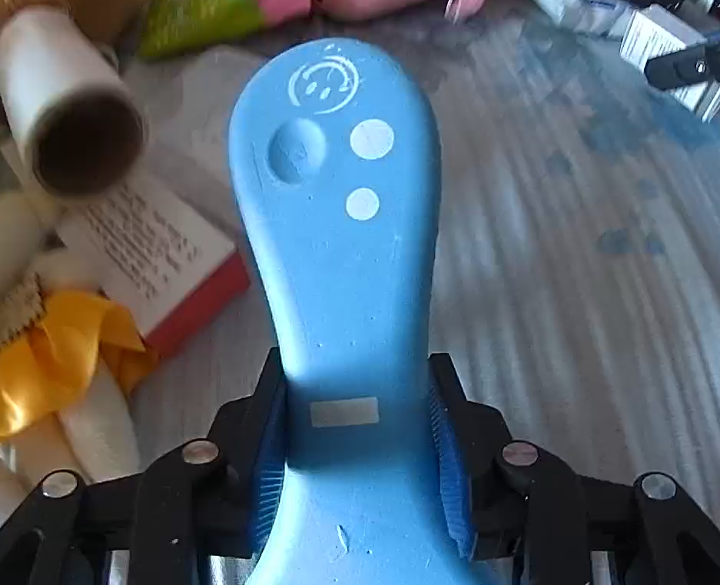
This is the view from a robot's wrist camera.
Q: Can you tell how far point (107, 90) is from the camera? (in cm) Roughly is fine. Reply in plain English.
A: Approximately 12 cm.
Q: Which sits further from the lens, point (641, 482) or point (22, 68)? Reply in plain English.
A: Point (22, 68) sits farther back.
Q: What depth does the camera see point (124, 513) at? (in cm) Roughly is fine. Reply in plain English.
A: 7 cm.
